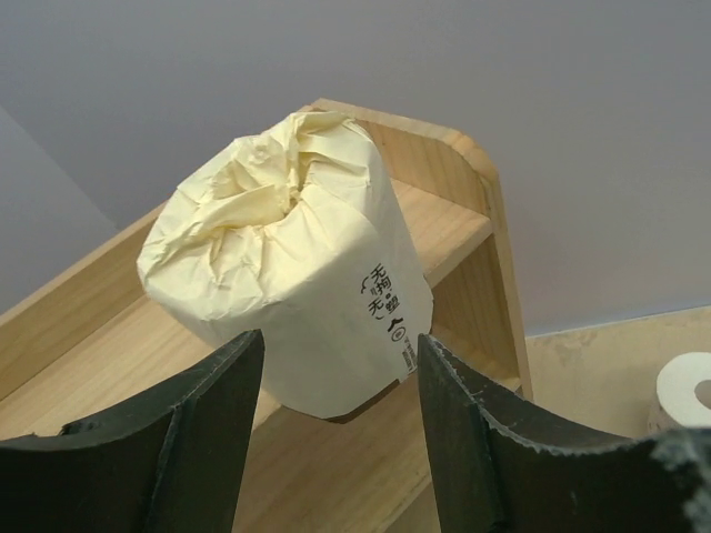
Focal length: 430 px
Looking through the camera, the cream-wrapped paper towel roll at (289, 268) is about 15.3 cm away.
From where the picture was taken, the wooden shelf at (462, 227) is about 29.1 cm away.
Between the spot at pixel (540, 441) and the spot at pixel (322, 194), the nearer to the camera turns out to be the spot at pixel (540, 441).
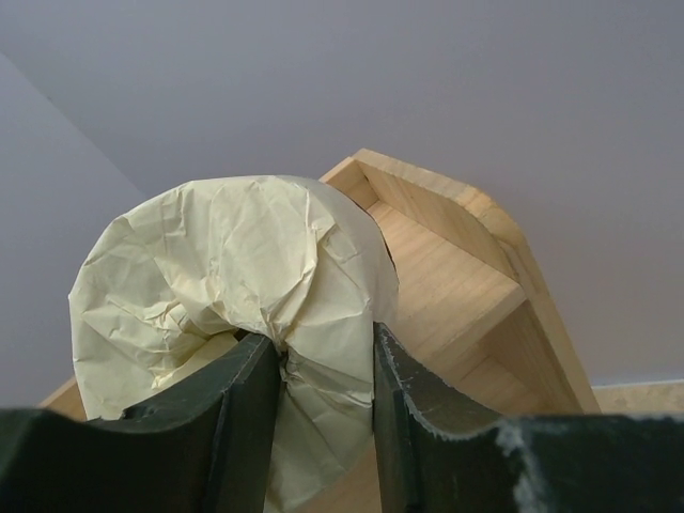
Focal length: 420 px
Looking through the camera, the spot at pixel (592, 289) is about 48.8 cm away.
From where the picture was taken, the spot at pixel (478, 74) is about 36.2 cm away.
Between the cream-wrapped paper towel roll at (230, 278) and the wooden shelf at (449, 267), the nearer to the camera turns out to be the cream-wrapped paper towel roll.
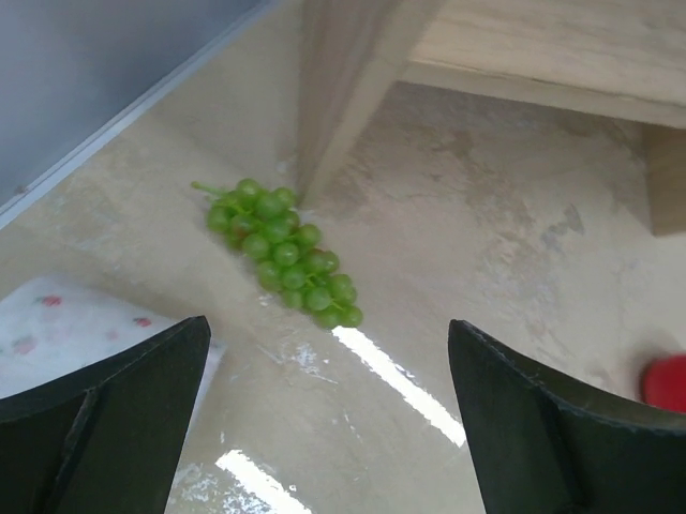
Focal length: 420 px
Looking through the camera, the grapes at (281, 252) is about 30.4 cm away.
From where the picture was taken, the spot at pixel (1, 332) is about 20.7 cm away.
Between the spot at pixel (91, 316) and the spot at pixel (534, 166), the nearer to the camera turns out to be the spot at pixel (91, 316).
